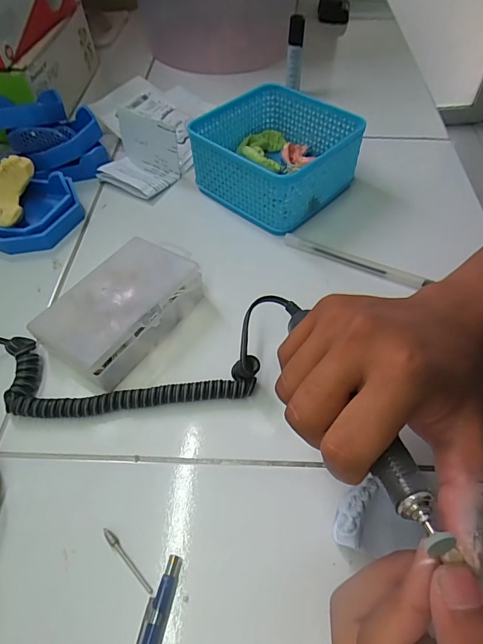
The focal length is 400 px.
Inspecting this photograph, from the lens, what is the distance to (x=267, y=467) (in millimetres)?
255

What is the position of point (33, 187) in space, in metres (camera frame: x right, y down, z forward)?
(-0.202, -0.130, 0.404)

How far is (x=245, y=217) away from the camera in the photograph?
0.400 meters

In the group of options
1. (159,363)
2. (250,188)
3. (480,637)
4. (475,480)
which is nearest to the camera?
(480,637)

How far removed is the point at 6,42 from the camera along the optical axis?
0.414m

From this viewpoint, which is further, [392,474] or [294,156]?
[294,156]

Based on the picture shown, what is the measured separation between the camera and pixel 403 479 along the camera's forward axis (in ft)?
0.489

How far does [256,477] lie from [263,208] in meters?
0.239

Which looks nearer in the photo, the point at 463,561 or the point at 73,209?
the point at 463,561

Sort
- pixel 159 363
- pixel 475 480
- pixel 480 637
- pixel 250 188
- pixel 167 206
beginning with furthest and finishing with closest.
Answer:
pixel 167 206
pixel 250 188
pixel 159 363
pixel 475 480
pixel 480 637

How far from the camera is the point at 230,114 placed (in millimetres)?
419

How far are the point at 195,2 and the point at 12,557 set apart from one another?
0.862m

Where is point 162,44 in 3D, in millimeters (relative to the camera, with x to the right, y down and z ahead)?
(-155, -547, 832)

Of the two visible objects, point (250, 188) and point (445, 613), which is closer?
point (445, 613)

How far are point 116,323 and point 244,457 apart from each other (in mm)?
130

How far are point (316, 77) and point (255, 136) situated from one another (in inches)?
16.32

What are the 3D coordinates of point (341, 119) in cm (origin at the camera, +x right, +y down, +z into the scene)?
(9.9, -19.9, 40.2)

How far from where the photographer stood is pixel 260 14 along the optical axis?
757 mm

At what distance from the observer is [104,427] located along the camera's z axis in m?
0.272

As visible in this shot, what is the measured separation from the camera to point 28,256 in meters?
0.376

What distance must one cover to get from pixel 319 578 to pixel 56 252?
0.340 meters

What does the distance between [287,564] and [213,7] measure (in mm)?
882

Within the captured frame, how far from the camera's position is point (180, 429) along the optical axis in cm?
27.2
